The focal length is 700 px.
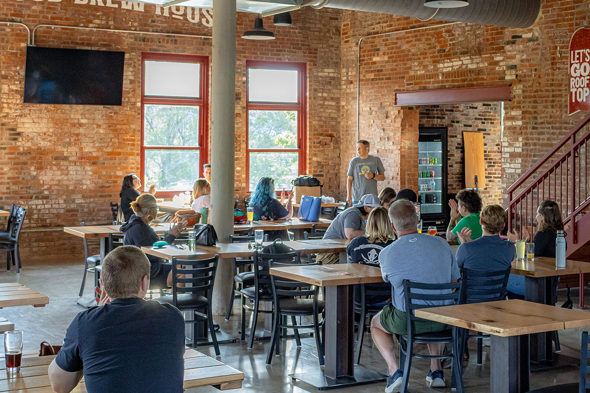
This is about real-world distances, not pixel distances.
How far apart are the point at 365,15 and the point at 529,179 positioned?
14.5 feet

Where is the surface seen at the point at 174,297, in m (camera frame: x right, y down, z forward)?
(-1.01, 0.85, 5.83)

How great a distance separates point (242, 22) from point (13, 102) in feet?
13.3

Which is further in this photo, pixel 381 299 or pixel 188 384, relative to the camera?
pixel 381 299

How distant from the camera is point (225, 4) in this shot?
24.8 ft

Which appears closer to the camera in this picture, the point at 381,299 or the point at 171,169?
the point at 381,299

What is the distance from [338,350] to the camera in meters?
5.23

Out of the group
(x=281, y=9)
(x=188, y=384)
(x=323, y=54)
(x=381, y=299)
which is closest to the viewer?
(x=188, y=384)

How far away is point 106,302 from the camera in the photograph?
3088 mm

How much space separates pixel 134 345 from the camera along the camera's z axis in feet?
8.56

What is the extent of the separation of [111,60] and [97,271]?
475 cm

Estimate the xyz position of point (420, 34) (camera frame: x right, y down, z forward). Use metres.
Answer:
(2.07, -2.67, 11.52)

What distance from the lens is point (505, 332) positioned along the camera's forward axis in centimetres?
344

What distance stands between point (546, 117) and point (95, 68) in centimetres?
692

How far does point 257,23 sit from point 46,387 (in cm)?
769

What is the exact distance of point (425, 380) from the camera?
5.36 meters

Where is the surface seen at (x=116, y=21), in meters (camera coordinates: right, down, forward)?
(-2.91, -2.85, 11.39)

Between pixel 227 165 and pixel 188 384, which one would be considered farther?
pixel 227 165

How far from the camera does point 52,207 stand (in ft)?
36.5

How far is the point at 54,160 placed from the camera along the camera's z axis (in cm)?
1108

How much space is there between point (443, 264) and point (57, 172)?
7970 millimetres

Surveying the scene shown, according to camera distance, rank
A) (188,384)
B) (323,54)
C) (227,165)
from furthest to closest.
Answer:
(323,54) → (227,165) → (188,384)

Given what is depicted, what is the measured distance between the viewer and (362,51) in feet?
41.4
